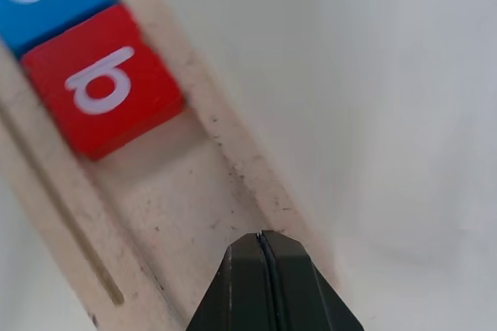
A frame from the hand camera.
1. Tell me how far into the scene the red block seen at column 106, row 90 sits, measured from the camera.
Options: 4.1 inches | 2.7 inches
4.1 inches
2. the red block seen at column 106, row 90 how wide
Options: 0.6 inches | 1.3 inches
1.3 inches
